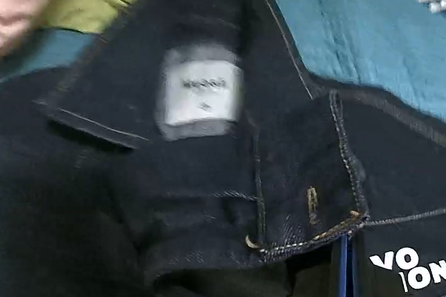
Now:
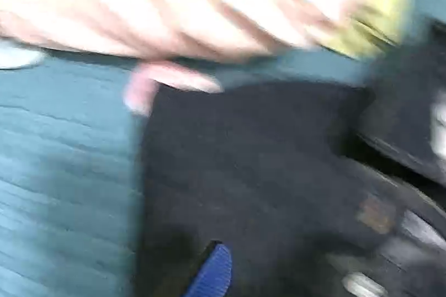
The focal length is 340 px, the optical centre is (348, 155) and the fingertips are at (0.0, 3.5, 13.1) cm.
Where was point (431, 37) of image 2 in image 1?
out of view
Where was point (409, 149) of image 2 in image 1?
[96, 115]
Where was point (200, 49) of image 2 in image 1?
out of view
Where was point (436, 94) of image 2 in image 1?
[170, 49]
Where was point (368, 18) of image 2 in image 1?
out of view
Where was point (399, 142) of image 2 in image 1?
[81, 110]
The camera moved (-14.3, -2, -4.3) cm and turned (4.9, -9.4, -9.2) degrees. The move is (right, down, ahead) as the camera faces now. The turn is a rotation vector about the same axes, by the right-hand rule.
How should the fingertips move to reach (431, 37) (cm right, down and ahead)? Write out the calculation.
Same point in image 1: out of view, so can't triangulate
Estimated depth ≈ 26.7 cm
Right of the camera ≈ 7.0 cm
Down from the camera ≈ -9.9 cm
From the fingertips = (right, down, depth) − fingertips = (7.0, -9.9, 26.7) − (0.0, 3.5, 13.1) = (7.0, -13.4, 13.6) cm
If I closed now, would that point be between the fingertips? no
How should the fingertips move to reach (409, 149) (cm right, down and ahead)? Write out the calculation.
Same point in image 1: (96, 115)
Lens distortion: too large to triangulate
Estimated depth ≈ 19.4 cm
Right of the camera = (x − centre x) × depth ÷ focal length = (409 − 348) × 19.4 ÷ 340 = 3.5 cm
Down from the camera = (y − centre y) × depth ÷ focal length = (149 − 155) × 19.4 ÷ 340 = -0.3 cm
From the fingertips = (right, down, depth) − fingertips = (3.5, -0.3, 19.4) − (0.0, 3.5, 13.1) = (3.5, -3.8, 6.3) cm
If I closed now, would that point be between the fingertips? no
